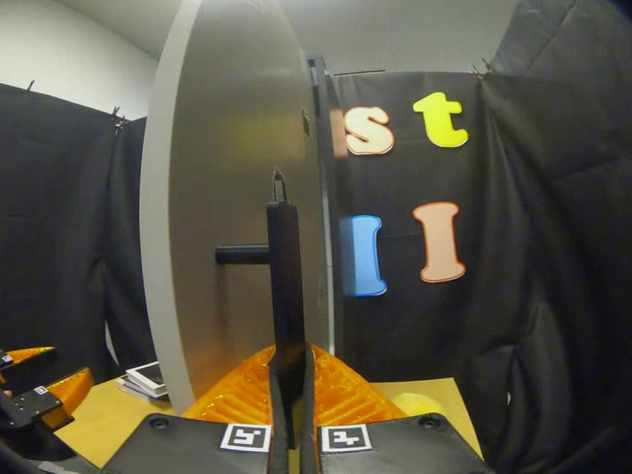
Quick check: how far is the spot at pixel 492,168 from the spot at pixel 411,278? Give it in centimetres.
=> 55.7 cm
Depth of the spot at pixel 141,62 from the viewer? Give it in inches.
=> 68.5 in
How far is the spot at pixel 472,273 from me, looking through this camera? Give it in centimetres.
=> 87.4 cm
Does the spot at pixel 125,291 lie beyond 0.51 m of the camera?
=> yes
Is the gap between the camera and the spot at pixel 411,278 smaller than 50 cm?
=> no
